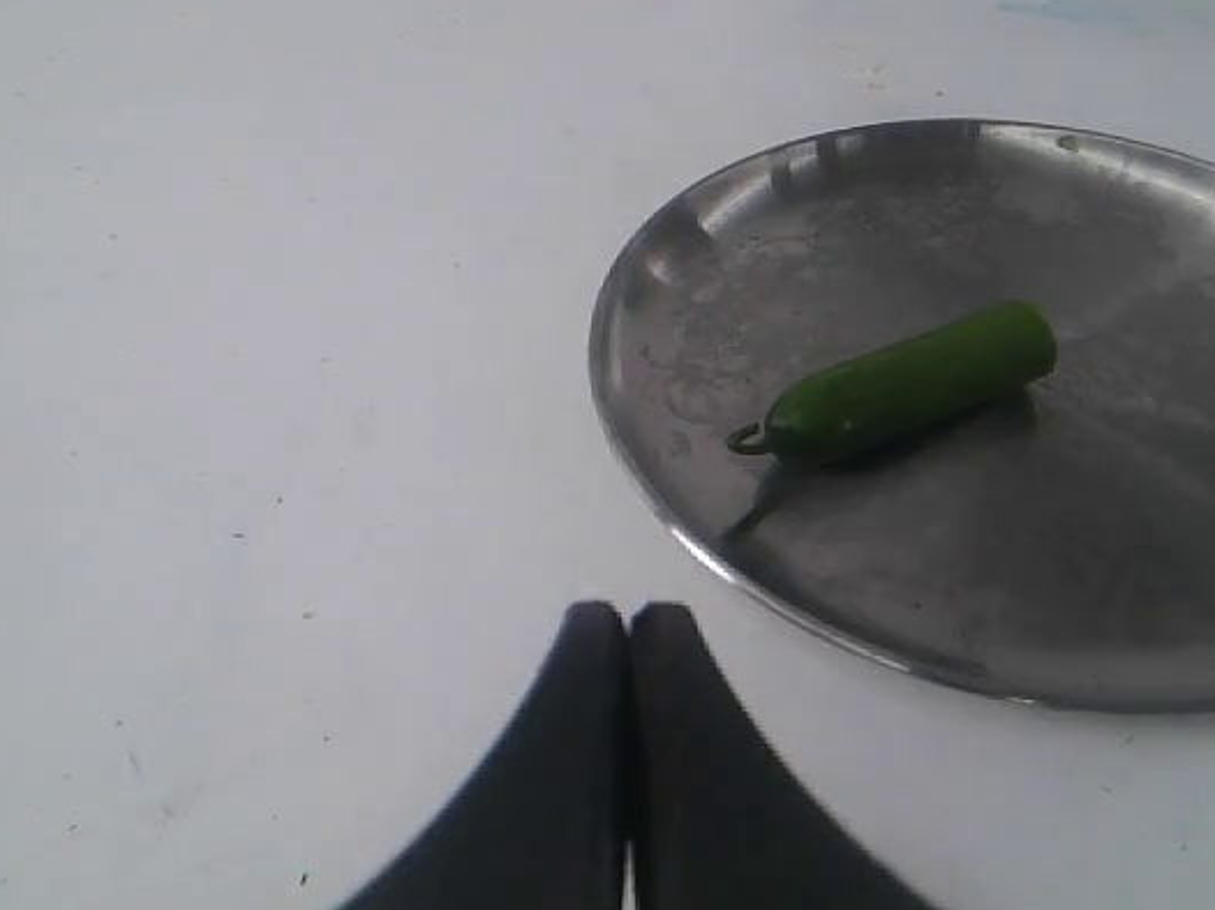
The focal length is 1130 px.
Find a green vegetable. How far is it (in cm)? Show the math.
Pixel: (911, 379)
Opposite edges: (740, 453), (1053, 335)
Size in pixels = √((1053 - 740)² + (453 - 335)²) = 335 px
True size ≈ 9.5 cm
Distance = focal length · true size / size in pixels = 1130 · 9.5 / 335 = 32.0 cm
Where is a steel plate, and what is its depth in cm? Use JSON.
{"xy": [1172, 599], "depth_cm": 27.5}
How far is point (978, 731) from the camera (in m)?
0.25
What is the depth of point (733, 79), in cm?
49.9
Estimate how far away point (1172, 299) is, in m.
0.35
